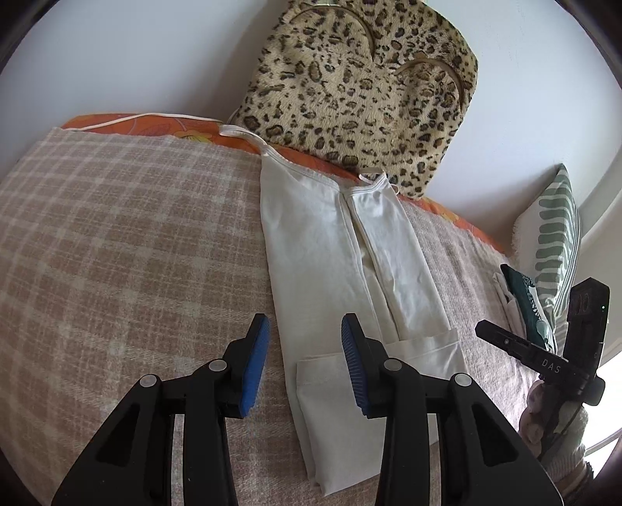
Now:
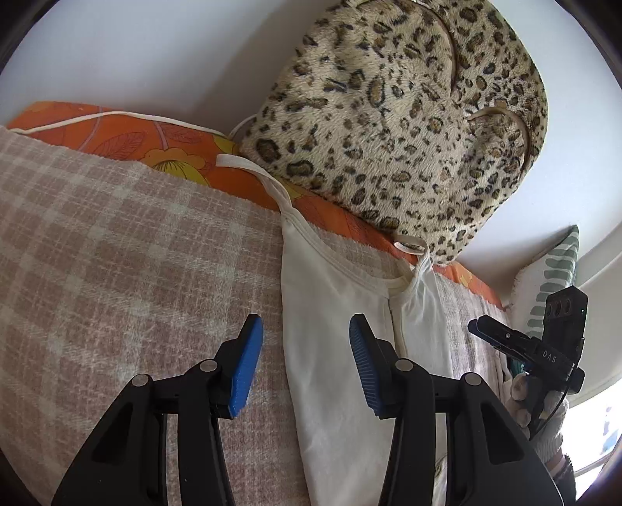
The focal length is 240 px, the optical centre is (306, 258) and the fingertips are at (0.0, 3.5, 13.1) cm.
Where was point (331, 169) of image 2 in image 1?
[295, 128]
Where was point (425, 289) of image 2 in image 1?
[383, 196]
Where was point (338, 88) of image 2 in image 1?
[289, 76]
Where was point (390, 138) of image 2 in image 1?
[333, 99]
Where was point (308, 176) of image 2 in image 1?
[281, 134]
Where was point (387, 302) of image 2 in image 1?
[342, 195]
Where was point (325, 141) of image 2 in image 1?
[288, 110]
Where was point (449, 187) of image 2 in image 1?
[396, 128]
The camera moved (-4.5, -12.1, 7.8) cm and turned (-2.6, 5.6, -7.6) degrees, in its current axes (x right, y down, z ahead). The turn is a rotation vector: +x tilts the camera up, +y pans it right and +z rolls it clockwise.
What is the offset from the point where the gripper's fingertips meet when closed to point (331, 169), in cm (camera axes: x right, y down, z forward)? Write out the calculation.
Same point in image 1: (295, 128)
Lens distortion: too large to triangulate
Estimated depth ≈ 23.0 cm
Right of the camera ≈ 2.5 cm
Down from the camera ≈ -8.9 cm
From the fingertips = (right, down, depth) - fingertips = (2.5, -8.9, 23.0) - (0.0, 3.5, 13.1) = (2.5, -12.4, 9.9) cm
Between the fingers? no
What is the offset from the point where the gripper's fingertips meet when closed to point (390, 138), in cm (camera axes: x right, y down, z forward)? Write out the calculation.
Same point in image 1: (333, 99)
Lens distortion: large, but it mostly cancels out here
With the camera's turn undone = (333, 99) rotated by (2.6, -5.6, 7.6) degrees = (332, 88)
Disparity in x = 332 - 390 = -58 px
Pixels from centre = 332 - 306 = 26 px
Depth = (focal length · move right - pixels from centre · move ahead) / disparity = (240 · (-4.5) - 26 · 7.8) / (-58) = (-1080 - 202.8) / (-58) = -1282.8 / (-58) = 22.1 cm
Right of the camera ≈ 8.9 cm
Down from the camera ≈ -12.7 cm
From the fingertips = (right, down, depth) - fingertips = (8.9, -12.7, 22.1) - (0.0, 3.5, 13.1) = (8.9, -16.2, 9.0) cm
Between the fingers? no
